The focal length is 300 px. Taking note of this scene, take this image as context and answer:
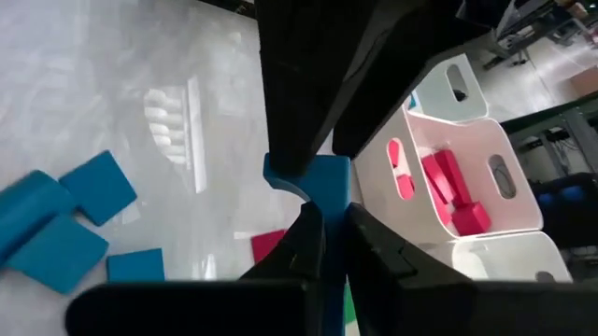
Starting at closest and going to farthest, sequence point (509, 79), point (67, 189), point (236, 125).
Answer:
point (67, 189) → point (236, 125) → point (509, 79)

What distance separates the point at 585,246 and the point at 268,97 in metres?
2.800

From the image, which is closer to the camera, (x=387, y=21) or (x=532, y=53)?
(x=387, y=21)

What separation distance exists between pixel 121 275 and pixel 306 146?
5.74 inches

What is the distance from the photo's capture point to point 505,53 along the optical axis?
320.5 centimetres

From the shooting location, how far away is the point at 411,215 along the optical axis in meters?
0.252

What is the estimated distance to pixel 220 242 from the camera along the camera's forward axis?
222 mm

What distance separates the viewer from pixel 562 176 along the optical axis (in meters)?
2.410

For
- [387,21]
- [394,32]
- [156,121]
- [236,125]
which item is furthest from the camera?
[236,125]

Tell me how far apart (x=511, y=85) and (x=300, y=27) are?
13.655ft

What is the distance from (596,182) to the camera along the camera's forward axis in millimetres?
1980

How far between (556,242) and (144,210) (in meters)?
2.797

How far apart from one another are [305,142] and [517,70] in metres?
4.660

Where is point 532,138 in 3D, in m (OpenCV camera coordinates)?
(2.116, -0.261, 2.714)

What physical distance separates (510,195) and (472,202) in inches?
1.71

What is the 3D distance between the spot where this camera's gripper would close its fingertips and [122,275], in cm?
13.4

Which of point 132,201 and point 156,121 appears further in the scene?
point 156,121

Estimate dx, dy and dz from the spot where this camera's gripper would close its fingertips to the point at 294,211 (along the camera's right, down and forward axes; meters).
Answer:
(-0.014, 0.020, 0.158)

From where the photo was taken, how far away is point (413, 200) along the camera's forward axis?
0.819ft

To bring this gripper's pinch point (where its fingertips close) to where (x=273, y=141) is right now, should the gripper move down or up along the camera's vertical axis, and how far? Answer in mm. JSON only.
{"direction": "up", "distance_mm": 27}

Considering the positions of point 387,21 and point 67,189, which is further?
point 67,189

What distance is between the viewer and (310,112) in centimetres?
8.7

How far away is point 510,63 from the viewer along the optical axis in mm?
3603

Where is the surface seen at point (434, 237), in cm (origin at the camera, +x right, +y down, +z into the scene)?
(11.0, 5.7, 24.4)

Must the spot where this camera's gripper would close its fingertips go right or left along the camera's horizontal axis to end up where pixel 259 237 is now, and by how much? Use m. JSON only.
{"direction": "left", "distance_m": 0.041}

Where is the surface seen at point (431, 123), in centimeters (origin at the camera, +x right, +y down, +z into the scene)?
(15.5, -5.1, 35.2)

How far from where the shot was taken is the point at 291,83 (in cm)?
8.6
